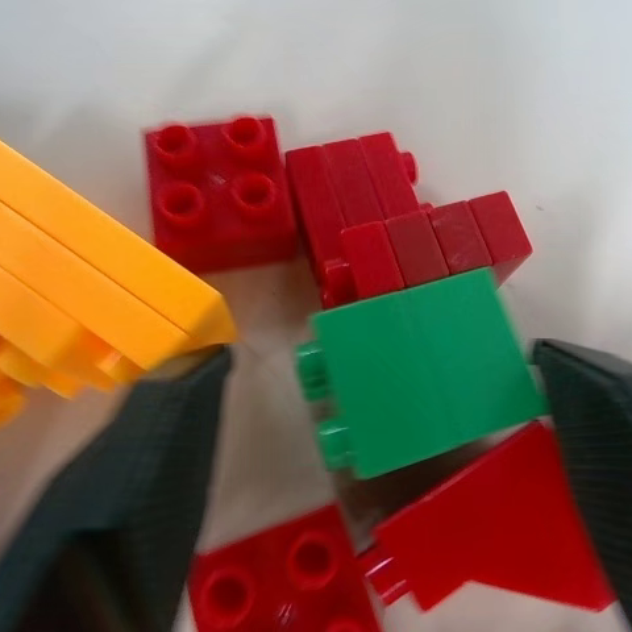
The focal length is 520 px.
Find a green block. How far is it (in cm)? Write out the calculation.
Position in the image: (420, 369)
Endpoints: (387, 294), (443, 453)
Span in pixels = sqrt((443 - 387)^2 + (453 - 294)^2) = 169 px
Real span ≈ 3.1 cm
Distance = focal length * real span / span in pixels = 520 * 3.1 / 169 = 9.5 cm
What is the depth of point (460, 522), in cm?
9.4
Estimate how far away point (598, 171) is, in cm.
15.2
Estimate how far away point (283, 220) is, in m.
0.114
